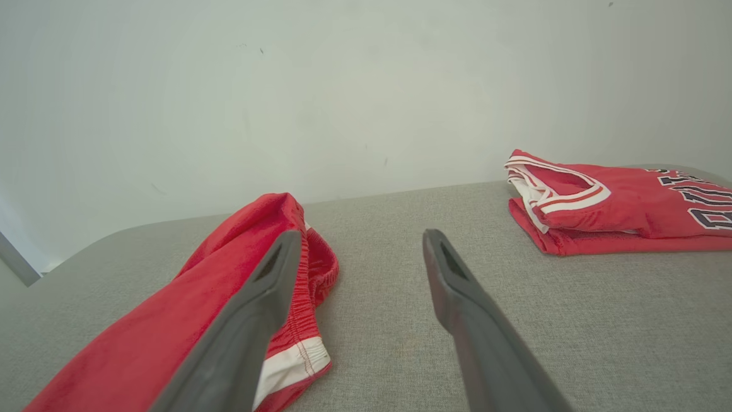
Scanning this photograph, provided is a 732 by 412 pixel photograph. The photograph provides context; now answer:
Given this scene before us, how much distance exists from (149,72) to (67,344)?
50.6cm

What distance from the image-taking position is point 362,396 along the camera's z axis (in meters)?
0.200

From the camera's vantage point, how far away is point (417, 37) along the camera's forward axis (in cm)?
48.4

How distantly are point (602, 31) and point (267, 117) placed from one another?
1.844ft

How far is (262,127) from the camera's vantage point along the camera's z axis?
0.601 m

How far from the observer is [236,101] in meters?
0.586

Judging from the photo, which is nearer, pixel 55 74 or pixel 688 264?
pixel 688 264

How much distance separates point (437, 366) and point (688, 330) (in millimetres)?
165

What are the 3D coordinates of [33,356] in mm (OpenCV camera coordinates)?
(-341, 155, 304)

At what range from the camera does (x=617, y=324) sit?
0.661ft

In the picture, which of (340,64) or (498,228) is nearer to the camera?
(498,228)

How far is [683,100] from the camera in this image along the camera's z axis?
1.475 feet

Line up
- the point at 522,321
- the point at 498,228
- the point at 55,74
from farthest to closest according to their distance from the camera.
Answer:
the point at 55,74 → the point at 498,228 → the point at 522,321

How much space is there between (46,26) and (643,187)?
1.008 metres

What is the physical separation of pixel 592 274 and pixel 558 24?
39.3 centimetres

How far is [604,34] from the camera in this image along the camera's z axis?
434mm

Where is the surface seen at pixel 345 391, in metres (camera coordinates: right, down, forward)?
(-0.013, 0.123, 0.205)

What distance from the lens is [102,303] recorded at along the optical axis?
353 mm

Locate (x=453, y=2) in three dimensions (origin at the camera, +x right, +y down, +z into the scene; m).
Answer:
(0.130, -0.303, 0.454)

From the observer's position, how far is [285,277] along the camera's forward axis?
0.087 metres

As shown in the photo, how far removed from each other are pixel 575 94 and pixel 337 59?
0.388 m

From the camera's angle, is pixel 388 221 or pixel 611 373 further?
pixel 388 221

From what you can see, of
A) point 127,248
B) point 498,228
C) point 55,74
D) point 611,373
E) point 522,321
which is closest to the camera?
point 611,373
